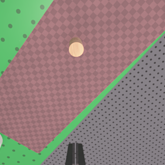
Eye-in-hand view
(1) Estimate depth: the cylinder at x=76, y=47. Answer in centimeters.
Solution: I'd say 32.6 centimeters.
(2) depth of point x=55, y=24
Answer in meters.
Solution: Roughly 0.358 meters from the viewpoint.
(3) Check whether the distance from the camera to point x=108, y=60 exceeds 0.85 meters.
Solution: No.
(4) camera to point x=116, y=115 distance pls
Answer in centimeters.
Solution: It's 144.9 centimeters away.
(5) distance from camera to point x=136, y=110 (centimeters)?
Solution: 143.7 centimeters.
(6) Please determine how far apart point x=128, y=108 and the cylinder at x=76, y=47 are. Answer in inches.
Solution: Close to 47.3 inches.
